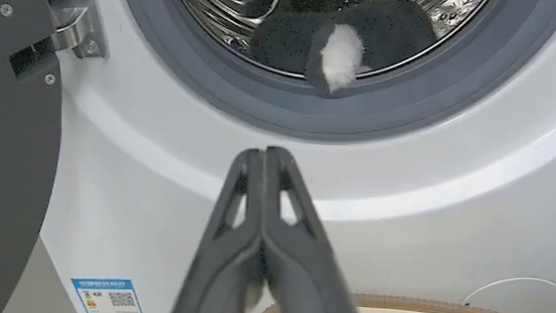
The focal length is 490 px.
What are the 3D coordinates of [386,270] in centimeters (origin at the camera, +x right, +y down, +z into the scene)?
(11.0, 11.7, 51.8)

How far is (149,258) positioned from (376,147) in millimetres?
261

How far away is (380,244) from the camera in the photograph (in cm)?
49.2

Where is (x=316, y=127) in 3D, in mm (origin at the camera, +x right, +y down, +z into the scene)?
(32, -26, 434)

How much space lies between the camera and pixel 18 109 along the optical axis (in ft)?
1.056

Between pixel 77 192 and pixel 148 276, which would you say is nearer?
pixel 77 192

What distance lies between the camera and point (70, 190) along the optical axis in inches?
18.09

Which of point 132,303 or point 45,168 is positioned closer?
point 45,168

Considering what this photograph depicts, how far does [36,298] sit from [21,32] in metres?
0.507

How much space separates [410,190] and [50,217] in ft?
1.152

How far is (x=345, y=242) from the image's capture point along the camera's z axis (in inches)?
19.31

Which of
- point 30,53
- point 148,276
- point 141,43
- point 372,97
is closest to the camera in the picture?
point 30,53

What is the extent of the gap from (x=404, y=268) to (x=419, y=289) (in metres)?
0.041

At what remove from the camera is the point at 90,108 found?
409 millimetres

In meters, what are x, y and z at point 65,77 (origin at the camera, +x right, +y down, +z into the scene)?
(-0.172, -0.063, 0.388)

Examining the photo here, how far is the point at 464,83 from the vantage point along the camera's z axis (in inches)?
15.82

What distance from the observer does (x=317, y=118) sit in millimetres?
430

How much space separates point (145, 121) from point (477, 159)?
0.978 ft

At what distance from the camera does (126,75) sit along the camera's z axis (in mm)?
404

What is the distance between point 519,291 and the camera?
1.769ft

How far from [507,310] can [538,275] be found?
0.210 feet

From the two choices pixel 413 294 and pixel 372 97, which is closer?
pixel 372 97

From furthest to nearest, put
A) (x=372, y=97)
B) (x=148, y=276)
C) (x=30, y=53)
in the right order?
1. (x=148, y=276)
2. (x=372, y=97)
3. (x=30, y=53)
